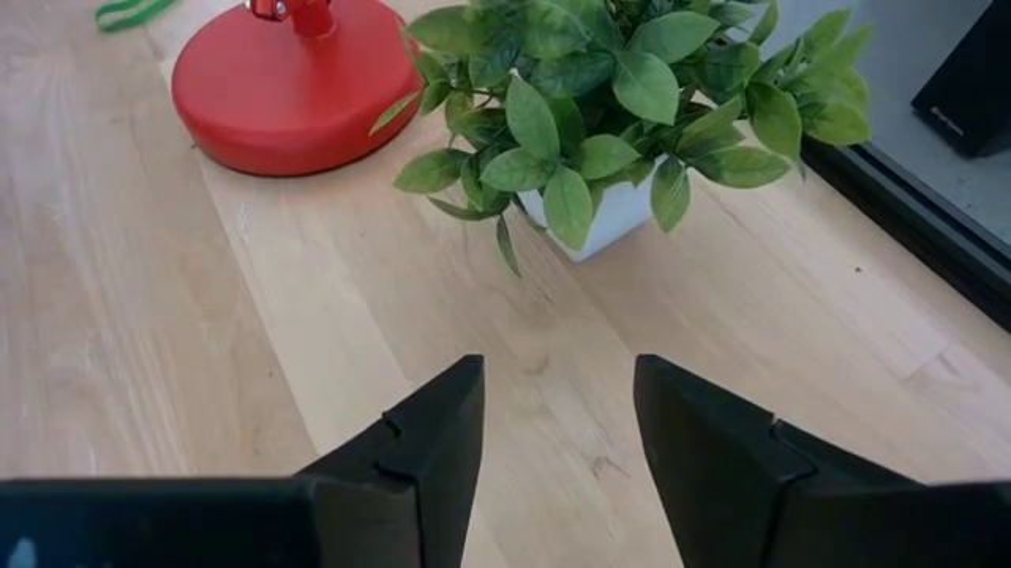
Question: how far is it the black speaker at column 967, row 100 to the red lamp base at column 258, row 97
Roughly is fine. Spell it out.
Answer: One thousand seven hundred seventy-eight millimetres.

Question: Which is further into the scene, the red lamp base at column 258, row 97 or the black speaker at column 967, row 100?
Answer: The black speaker.

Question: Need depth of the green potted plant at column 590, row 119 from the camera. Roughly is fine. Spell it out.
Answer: One hundred sixty millimetres.

